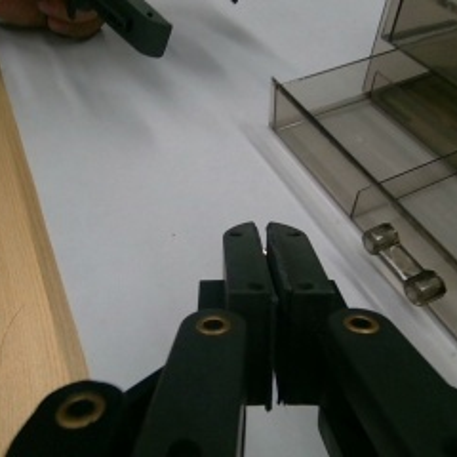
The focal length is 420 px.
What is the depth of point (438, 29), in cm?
19.1
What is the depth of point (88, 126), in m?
0.236
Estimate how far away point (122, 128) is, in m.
0.234
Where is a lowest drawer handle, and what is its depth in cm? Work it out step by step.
Location: (423, 284)
Edge pixels: (369, 229), (435, 300)
Size in the image = sqrt((435 - 369)^2 + (300 - 229)^2) = 97 px
Real size: about 3.5 cm
Distance = focal length * real size / size in the image = 420 * 3.5 / 97 = 15.2 cm
